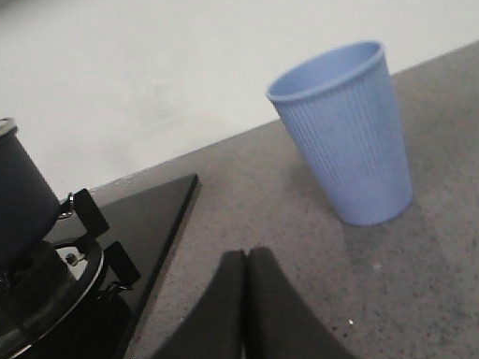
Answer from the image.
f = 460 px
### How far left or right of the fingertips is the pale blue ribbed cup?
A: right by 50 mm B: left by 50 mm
A

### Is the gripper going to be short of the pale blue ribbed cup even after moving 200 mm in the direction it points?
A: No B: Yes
A

